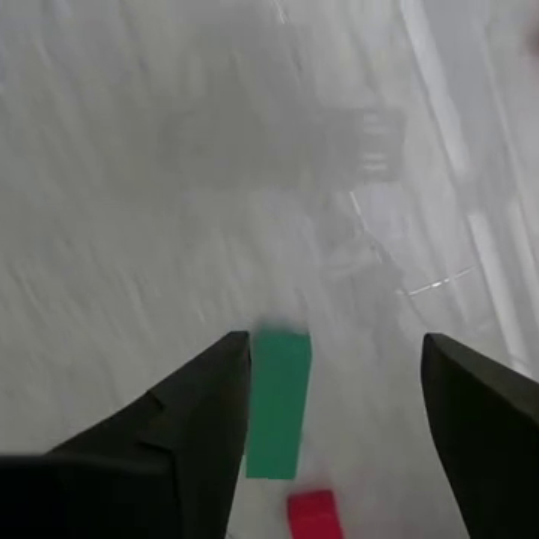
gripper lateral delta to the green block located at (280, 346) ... 1.6 cm left.
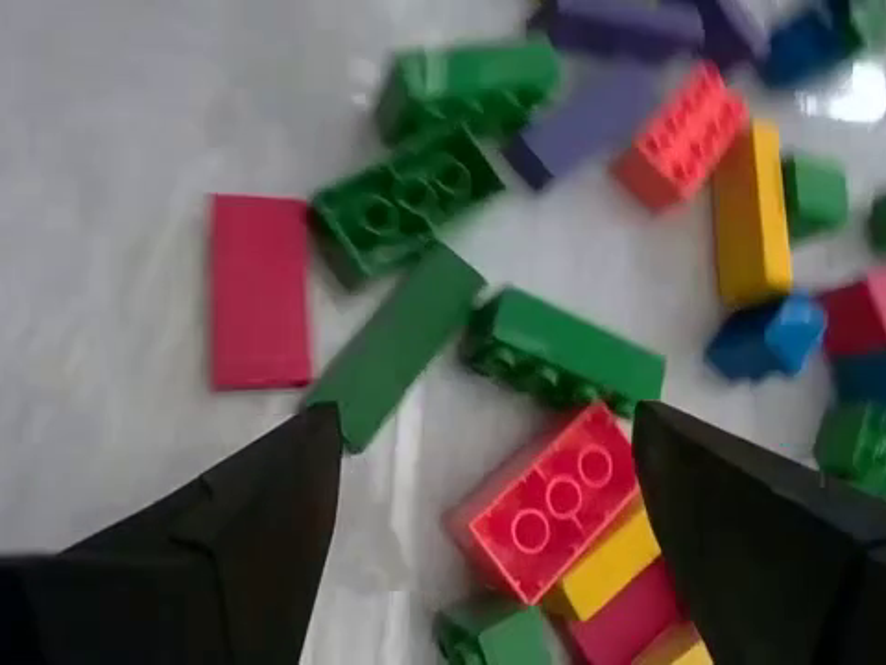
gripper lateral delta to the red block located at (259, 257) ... 6.2 cm left.
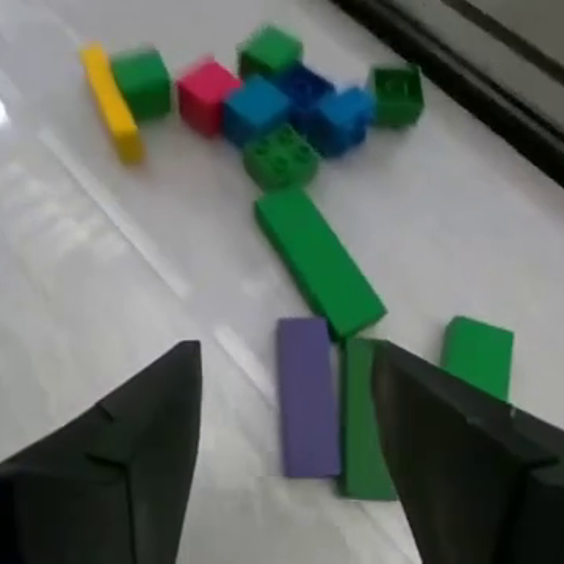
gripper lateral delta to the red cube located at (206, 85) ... 3.1 cm left.
